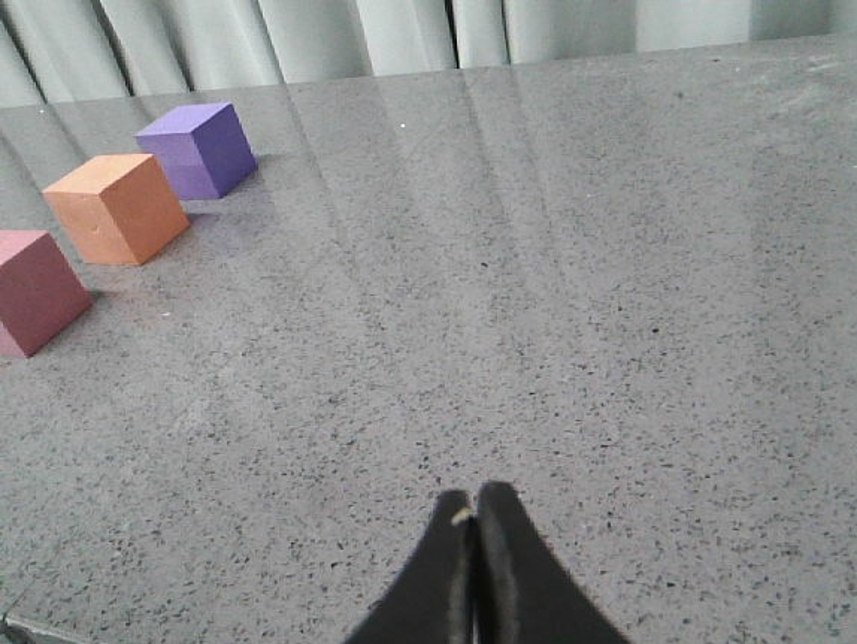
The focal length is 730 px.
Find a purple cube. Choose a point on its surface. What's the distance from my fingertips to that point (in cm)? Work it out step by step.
Where the fingertips would meet: pixel (487, 541), depth ≈ 11.7 cm
Purple cube: pixel (200, 148), depth ≈ 60.9 cm
Ahead = object depth − fingertip depth = 60.9 − 11.7 = 49.2 cm
Right of the fingertips ≈ -23.5 cm
Down from the fingertips ≈ -19.3 cm
Distance = √(ahead² + right² + down²) = √(49.2² + (-23.5)² + (-19.3)²) = 57.8 cm
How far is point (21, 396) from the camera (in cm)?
45.2
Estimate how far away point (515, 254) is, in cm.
44.7
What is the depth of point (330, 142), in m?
0.685
